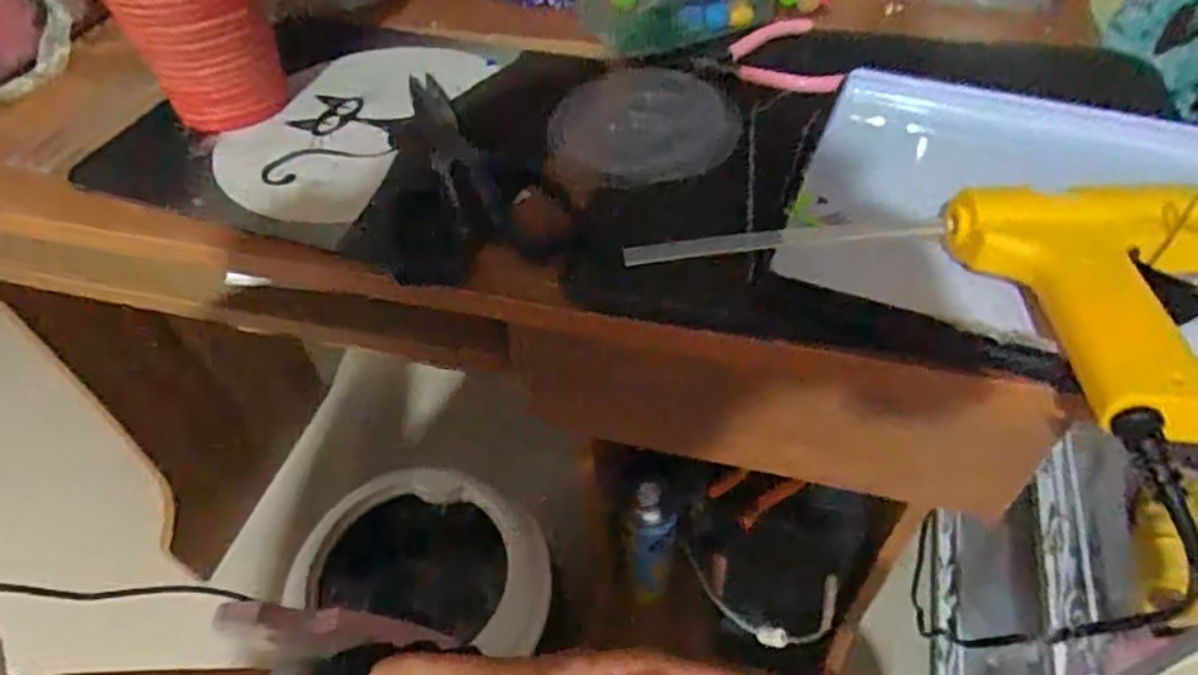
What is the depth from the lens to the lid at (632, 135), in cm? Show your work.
Opposite edges: (546, 143), (738, 110)
Real size across the line of sight: about 10.6 cm
Apparent size = sqrt((738 - 546)^2 + (143 - 110)^2) = 195 px
Focal length: about 730 px
Depth = focal length * real size / apparent size = 730 * 10.6 / 195 = 39.7 cm
